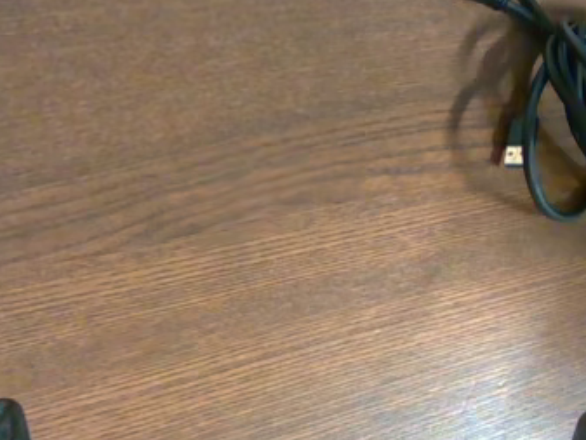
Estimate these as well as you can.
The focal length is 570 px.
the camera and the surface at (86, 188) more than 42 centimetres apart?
No.
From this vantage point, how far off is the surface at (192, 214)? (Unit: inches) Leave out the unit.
10
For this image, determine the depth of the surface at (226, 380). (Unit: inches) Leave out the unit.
10
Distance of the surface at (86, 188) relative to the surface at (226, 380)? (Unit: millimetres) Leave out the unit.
104
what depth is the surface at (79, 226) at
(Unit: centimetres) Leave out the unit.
25
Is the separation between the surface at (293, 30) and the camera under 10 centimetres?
No.
